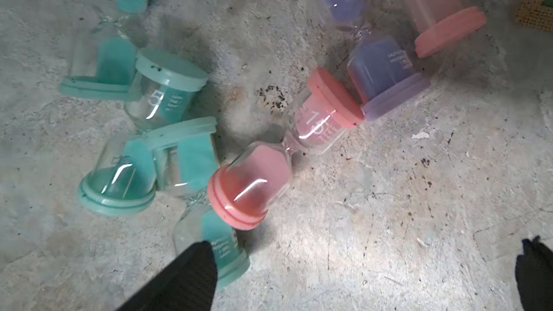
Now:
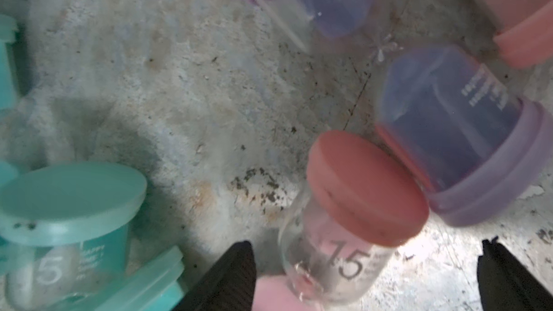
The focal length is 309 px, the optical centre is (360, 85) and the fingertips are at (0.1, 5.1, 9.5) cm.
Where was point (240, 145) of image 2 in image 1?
[268, 70]
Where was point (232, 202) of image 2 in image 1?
[254, 103]
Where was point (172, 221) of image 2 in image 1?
[213, 105]
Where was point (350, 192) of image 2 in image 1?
[327, 88]
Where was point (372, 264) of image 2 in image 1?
[330, 130]
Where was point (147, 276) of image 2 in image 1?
[198, 122]
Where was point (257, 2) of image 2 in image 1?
out of view
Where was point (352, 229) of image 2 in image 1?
[324, 105]
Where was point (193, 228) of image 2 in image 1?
[225, 113]
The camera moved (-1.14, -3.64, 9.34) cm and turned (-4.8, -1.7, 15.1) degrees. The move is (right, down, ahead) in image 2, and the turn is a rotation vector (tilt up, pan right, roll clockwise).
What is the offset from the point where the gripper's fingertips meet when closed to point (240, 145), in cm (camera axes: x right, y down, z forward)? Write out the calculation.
Match in image 1: (268, 70)
Lens distortion: small
Corrected for the turn = (268, 70) rotated by (4.8, 1.7, -15.1) degrees = (273, 68)
Parallax in y = 68 - 145 = -77 px
Pixels from centre = 68 - 85 = -17 px
Depth = (focal length * move down - pixels from centre * move ahead) / parallax = (309 * (-3.64) - (-17) * 9.34) / (-77) = (-1124.76 - (-158.78)) / (-77) = -965.98 / (-77) = 12.5 cm
Right of the camera = (x - centre x) * depth / focal length = (240 - 360) * 12.5 / 309 = -4.9 cm
Down from the camera = (y - centre y) * depth / focal length = (145 - 85) * 12.5 / 309 = 2.4 cm
Offset = (right, down, depth) - fingertips = (-4.9, 2.4, 12.5) - (0.1, 5.1, 9.5) = (-5.0, -2.7, 3.0) cm
Between the fingers? no
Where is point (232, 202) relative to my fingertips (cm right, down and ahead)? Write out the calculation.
Match in image 1: (254, 103)
Lens distortion: small
Corrected for the turn = (254, 103) rotated by (4.8, 1.7, -15.1) degrees = (269, 103)
Parallax in y = 103 - 202 = -99 px
Pixels from centre = 103 - 85 = 18 px
Depth = (focal length * move down - pixels from centre * move ahead) / parallax = (309 * (-3.64) - 18 * 9.34) / (-99) = (-1124.76 - 168.12) / (-99) = -1292.88 / (-99) = 13.1 cm
Right of the camera: about -5.4 cm
Down from the camera: about 4.6 cm
Offset = (right, down, depth) - fingertips = (-5.4, 4.6, 13.1) - (0.1, 5.1, 9.5) = (-5.5, -0.5, 3.6) cm
Between the fingers? no
